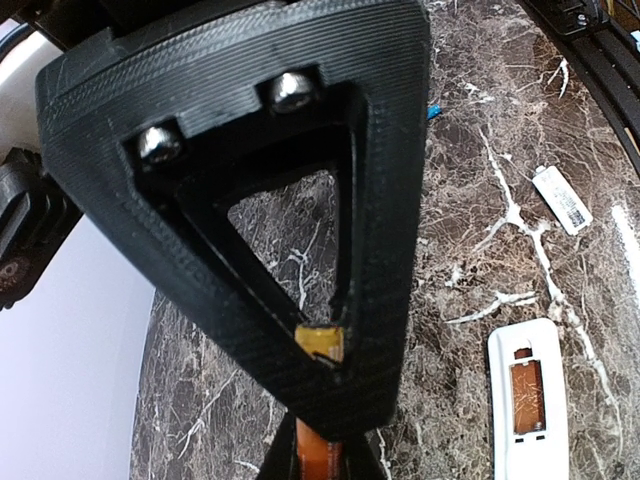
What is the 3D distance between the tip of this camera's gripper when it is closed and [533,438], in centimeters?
15.6

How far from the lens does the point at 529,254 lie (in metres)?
0.22

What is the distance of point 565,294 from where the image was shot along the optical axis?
7.47 inches

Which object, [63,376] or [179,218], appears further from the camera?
[63,376]

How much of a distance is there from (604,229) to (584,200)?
28mm

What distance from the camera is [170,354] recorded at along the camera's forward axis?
0.48 metres

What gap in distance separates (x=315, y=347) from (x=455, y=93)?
35.0 centimetres

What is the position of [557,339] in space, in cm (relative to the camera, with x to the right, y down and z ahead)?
(15.5, 6.2, 17.2)

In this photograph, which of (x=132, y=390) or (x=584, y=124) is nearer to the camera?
(x=584, y=124)

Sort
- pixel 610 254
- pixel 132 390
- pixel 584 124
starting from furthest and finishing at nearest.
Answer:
pixel 132 390 > pixel 584 124 > pixel 610 254

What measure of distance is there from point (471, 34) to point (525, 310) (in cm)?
33.6

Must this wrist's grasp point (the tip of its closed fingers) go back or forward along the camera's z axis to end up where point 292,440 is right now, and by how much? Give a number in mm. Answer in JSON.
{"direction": "back", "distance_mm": 20}

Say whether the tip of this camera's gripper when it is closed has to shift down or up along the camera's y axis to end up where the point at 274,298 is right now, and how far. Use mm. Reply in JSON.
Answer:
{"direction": "up", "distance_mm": 39}

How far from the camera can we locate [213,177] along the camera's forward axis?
0.09 metres

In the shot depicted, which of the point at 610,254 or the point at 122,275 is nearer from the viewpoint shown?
the point at 610,254

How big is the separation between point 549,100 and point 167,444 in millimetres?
614

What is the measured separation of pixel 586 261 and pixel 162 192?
0.840ft

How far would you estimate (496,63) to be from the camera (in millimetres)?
300

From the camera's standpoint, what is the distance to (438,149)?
12.26 inches

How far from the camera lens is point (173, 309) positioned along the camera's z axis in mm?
521

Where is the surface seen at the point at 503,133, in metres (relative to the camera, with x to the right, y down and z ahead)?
(0.175, -0.098, 0.269)

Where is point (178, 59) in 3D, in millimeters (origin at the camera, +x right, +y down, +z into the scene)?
(-18, -25, 40)

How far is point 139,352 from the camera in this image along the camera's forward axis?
56.6 centimetres

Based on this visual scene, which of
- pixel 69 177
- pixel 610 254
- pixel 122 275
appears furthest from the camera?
pixel 122 275

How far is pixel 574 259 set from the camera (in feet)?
0.63

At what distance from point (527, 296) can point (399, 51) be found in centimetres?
22.7

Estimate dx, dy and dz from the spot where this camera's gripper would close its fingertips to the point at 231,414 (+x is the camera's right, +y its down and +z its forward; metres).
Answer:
(-0.093, 0.141, 0.254)
